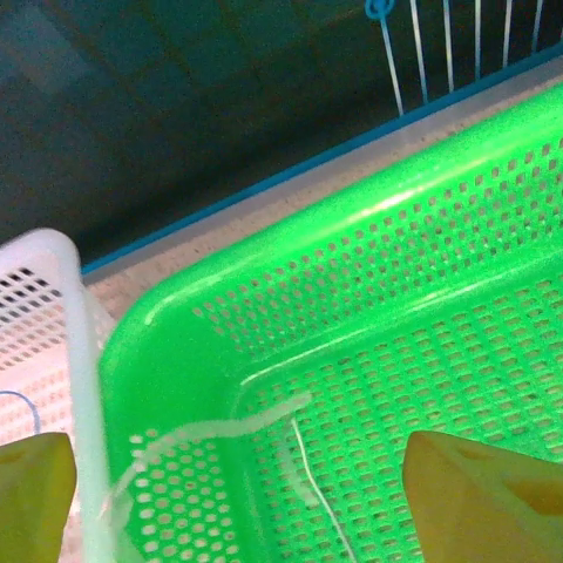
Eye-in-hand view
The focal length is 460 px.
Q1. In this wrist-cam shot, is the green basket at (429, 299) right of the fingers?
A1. Yes.

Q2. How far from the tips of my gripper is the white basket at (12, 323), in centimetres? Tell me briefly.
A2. The fingertips are 31.5 cm from the white basket at (12, 323).

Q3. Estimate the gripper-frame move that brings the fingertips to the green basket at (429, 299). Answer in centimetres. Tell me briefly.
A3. Go 11.3 cm right, 5.3 cm down and 16.8 cm forward.

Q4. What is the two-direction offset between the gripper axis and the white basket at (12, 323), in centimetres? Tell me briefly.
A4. Shift 17.3 cm left and 11.1 cm down.

